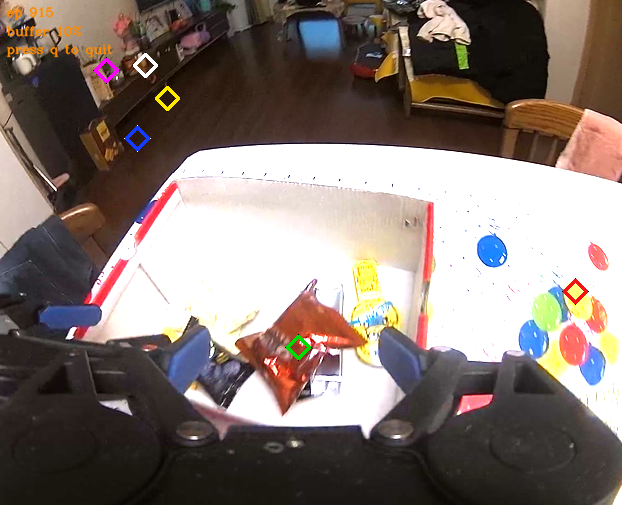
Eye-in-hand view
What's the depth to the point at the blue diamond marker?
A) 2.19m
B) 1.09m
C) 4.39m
A
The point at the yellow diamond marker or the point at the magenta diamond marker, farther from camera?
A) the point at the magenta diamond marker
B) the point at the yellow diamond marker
B
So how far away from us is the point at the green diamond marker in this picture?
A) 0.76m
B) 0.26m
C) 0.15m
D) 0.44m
B
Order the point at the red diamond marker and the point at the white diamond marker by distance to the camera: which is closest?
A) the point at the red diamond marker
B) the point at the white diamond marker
A
